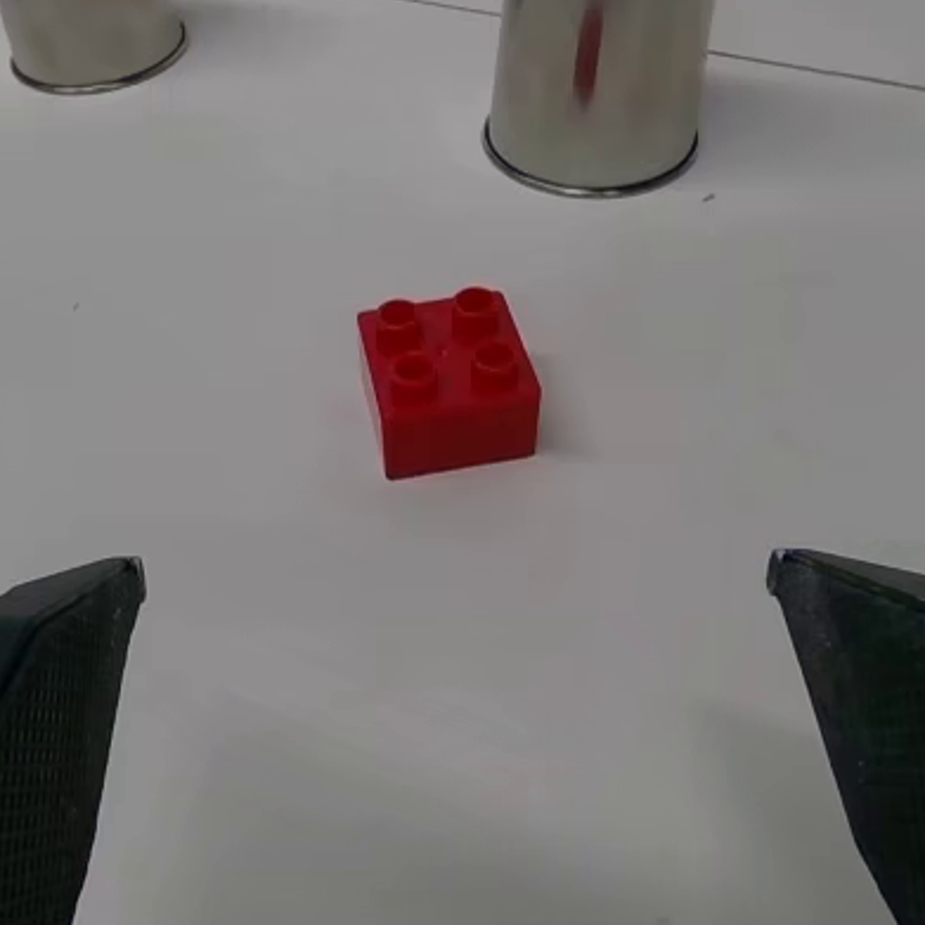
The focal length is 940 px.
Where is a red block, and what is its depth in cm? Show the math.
Location: (448, 379)
Edge pixels: (372, 394), (532, 366)
Span in pixels = √((532 − 372)² + (394 − 366)²) = 162 px
Physical span ≈ 3.2 cm
Depth = focal length × physical span ÷ span in pixels = 940 × 3.2 ÷ 162 = 18.6 cm
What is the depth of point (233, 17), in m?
0.318
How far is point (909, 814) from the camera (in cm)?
7.7
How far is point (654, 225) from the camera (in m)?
0.236
